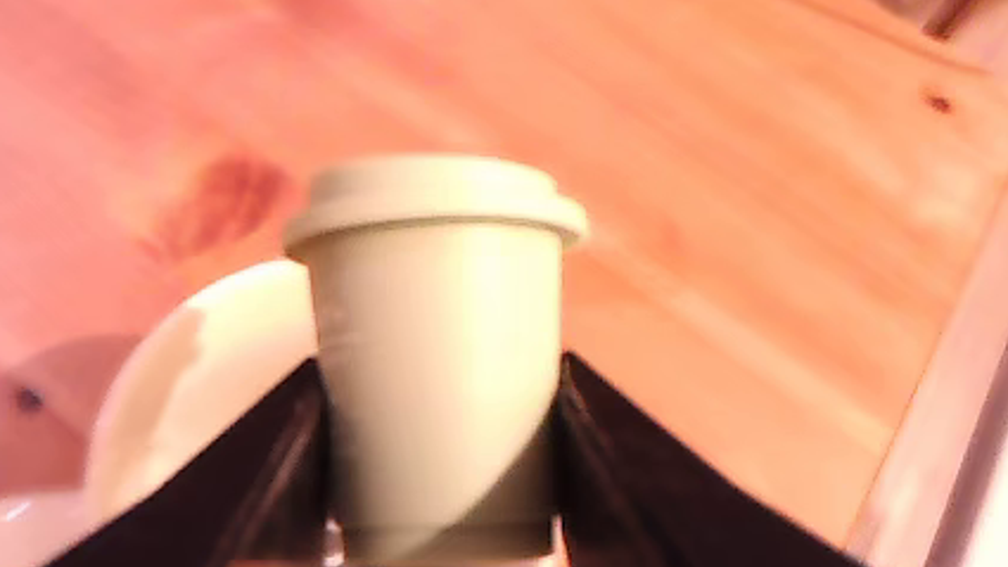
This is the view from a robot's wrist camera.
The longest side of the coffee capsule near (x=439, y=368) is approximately 0.043 meters.
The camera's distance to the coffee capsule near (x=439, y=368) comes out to 0.113 meters.
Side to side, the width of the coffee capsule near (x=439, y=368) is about 0.027 meters.
